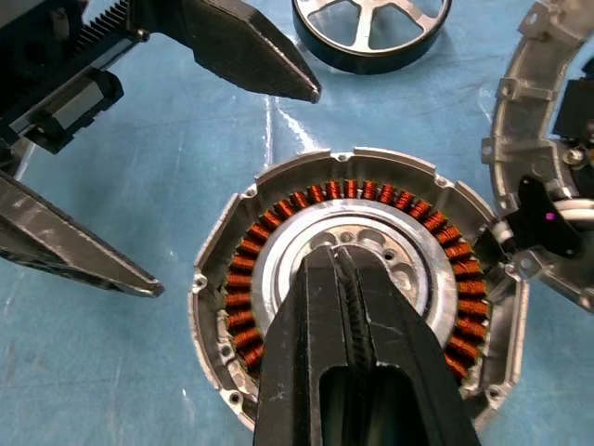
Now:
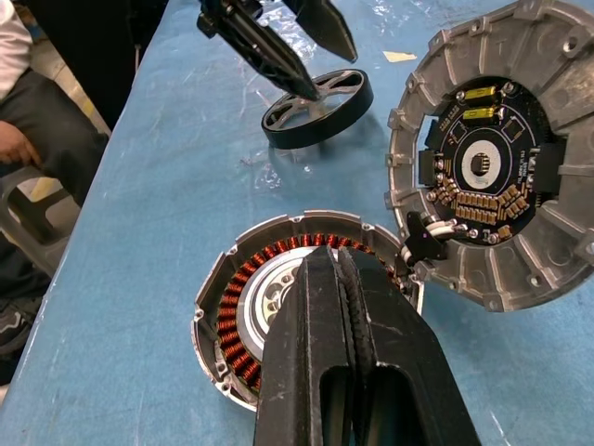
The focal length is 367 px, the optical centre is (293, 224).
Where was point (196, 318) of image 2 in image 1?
[195, 287]
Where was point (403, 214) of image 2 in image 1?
[510, 176]
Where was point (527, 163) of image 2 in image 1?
out of view
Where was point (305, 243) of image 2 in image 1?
[350, 193]
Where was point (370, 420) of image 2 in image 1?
on the gripper
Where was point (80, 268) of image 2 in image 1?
[42, 183]
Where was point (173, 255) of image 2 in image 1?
[163, 181]
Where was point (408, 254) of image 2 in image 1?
[508, 234]
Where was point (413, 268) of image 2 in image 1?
[512, 257]
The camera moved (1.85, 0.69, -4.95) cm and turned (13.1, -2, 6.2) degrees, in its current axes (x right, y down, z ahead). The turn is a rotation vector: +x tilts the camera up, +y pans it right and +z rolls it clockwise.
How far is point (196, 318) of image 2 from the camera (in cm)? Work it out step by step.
Same point in image 1: (195, 287)
Lens distortion: small
With the camera's turn undone = (195, 287) rotated by (-13.1, 2, -6.2) degrees = (215, 388)
Parallax in y = 388 − 318 = 70 px
Pixels from centre = 388 − 224 = 164 px
Depth = (focal length × move down − pixels from centre × move ahead) / parallax = (367 × 0.69 − 164 × (-4.95)) / 70 = (253.23 − (-811.8)) / 70 = 1065.03 / 70 = 15.2 cm
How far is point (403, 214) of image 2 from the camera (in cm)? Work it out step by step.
Same point in image 1: (510, 176)
Lens distortion: small
With the camera's turn undone = (510, 176) rotated by (-13.1, 2, -6.2) degrees = (523, 236)
Parallax in x = 523 − 403 = 120 px
Pixels from centre = 523 − 293 = 230 px
Depth = (focal length × move right − pixels from centre × move ahead) / parallax = (367 × 1.85 − 230 × (-4.95)) / 120 = (678.95 − (-1138.5)) / 120 = 1817.45 / 120 = 15.1 cm
